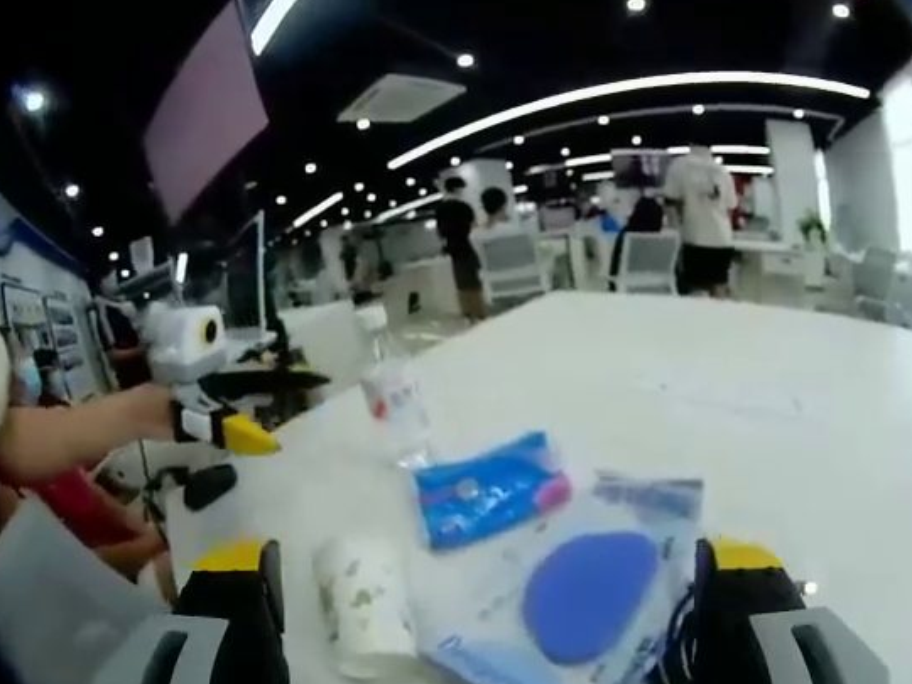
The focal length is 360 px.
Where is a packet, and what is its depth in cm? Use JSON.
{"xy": [492, 488], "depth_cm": 30.3}
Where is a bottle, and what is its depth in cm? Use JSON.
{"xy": [394, 406], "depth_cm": 35.6}
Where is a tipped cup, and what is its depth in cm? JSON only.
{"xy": [363, 608], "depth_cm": 16.5}
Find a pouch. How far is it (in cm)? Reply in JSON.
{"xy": [588, 598], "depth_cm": 19.1}
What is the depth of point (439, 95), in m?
2.519
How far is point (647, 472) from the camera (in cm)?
30.5
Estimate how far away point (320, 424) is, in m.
0.532
